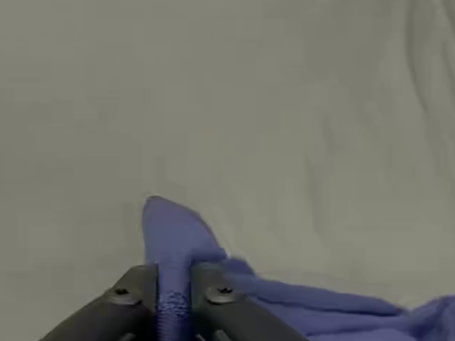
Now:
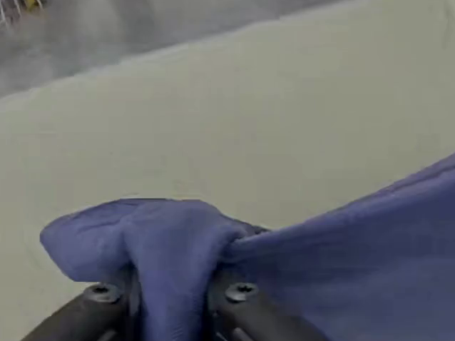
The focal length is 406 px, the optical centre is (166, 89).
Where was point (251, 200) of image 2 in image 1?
[85, 36]
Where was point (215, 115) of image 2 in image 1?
out of view
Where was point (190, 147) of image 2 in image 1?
[37, 0]
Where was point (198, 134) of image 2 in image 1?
out of view
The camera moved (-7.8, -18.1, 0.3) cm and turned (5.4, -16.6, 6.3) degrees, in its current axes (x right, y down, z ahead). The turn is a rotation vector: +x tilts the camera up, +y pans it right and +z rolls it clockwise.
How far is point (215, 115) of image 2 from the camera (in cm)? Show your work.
Same point in image 1: out of view, so can't triangulate
Depth by eye ≈ 79.3 cm
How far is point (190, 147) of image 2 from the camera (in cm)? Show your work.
Same point in image 1: (37, 0)
Lens distortion: too large to triangulate
Depth by eye ≈ 73.4 cm
